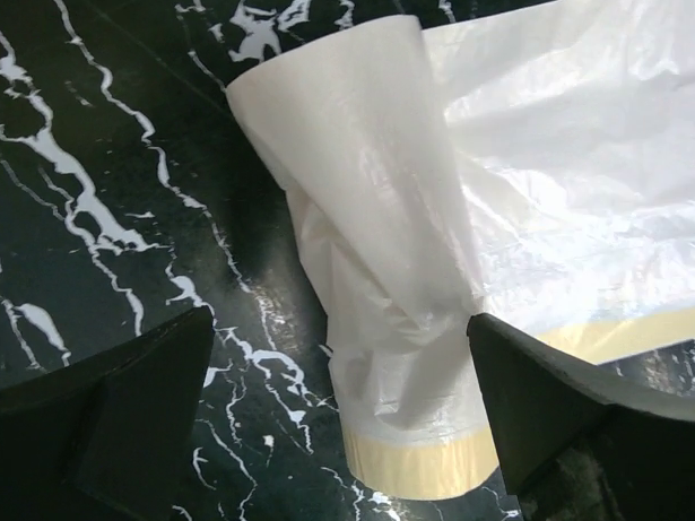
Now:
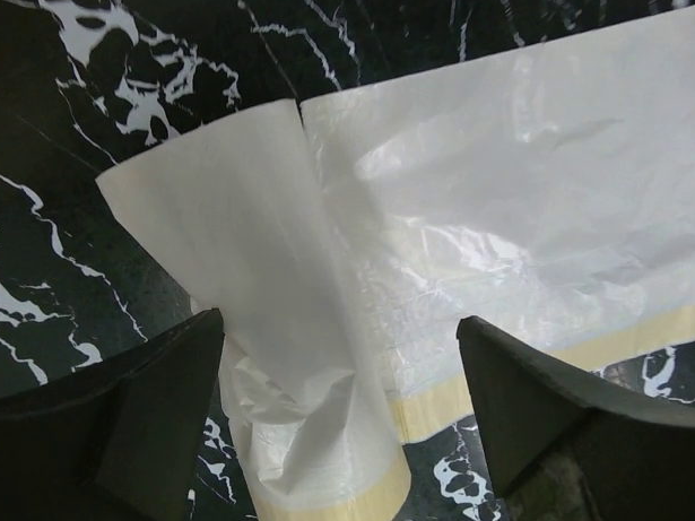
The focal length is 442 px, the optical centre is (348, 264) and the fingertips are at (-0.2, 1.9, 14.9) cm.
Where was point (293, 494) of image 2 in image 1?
[409, 429]
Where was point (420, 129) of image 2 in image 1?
[532, 65]
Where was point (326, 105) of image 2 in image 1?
[437, 38]
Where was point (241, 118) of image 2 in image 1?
[373, 25]
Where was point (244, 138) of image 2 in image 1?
[376, 43]
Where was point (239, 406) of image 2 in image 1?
[358, 334]
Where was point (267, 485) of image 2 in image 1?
[382, 420]
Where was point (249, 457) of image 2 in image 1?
[361, 391]
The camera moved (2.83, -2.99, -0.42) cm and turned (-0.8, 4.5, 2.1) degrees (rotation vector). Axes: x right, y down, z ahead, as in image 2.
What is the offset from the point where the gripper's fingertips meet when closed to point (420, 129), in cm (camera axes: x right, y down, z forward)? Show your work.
Match in image 1: (532, 65)
Lens distortion: small
Corrected for the turn = (532, 65) rotated by (0.8, -4.5, -2.1) degrees = (486, 57)
Disparity in y = 57 - 129 = -72 px
Pixels from centre = 57 - 264 = -207 px
Depth = (focal length * move down - pixels from centre * move ahead) / disparity = (442 * (-2.99) - (-207) * (-0.42)) / (-72) = (-1321.58 - 86.94) / (-72) = -1408.52 / (-72) = 19.6 cm
Right of the camera = (x - centre x) * depth / focal length = (420 - 348) * 19.6 / 442 = 3.2 cm
Down from the camera = (y - centre y) * depth / focal length = (129 - 264) * 19.6 / 442 = -6.0 cm
Offset = (right, down, depth) - fingertips = (3.2, -6.0, 19.6) - (-0.2, 1.9, 14.9) = (3.4, -7.9, 4.7) cm
Would the fingertips close on that exact spot? no
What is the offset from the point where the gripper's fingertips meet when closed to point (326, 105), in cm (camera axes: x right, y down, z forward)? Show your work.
Match in image 1: (437, 38)
Lens distortion: small
Corrected for the turn = (437, 38) rotated by (0.8, -4.5, -2.1) degrees = (394, 30)
Disparity in y = 30 - 105 = -75 px
Pixels from centre = 30 - 264 = -234 px
Depth = (focal length * move down - pixels from centre * move ahead) / disparity = (442 * (-2.99) - (-234) * (-0.42)) / (-75) = (-1321.58 - 98.28) / (-75) = -1419.86 / (-75) = 18.9 cm
Right of the camera = (x - centre x) * depth / focal length = (326 - 348) * 18.9 / 442 = -0.9 cm
Down from the camera = (y - centre y) * depth / focal length = (105 - 264) * 18.9 / 442 = -6.8 cm
Offset = (right, down, depth) - fingertips = (-0.9, -6.8, 18.9) - (-0.2, 1.9, 14.9) = (-0.7, -8.7, 4.0) cm
Would the fingertips close on that exact spot? no
